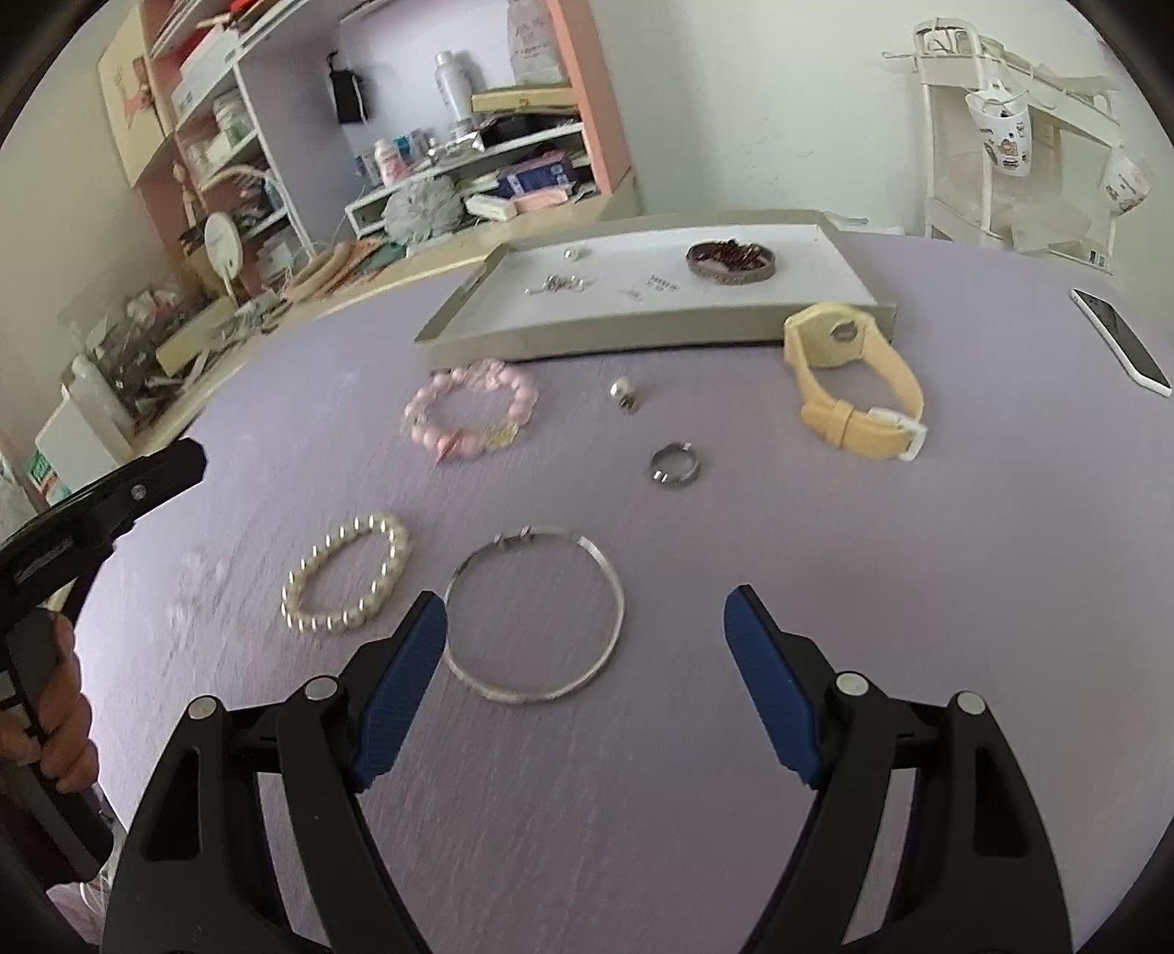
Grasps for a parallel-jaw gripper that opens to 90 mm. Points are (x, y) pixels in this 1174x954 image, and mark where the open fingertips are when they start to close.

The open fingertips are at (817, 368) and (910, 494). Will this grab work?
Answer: No

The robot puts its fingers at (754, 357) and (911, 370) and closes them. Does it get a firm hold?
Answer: Yes

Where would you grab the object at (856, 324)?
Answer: [[773, 398], [923, 394]]

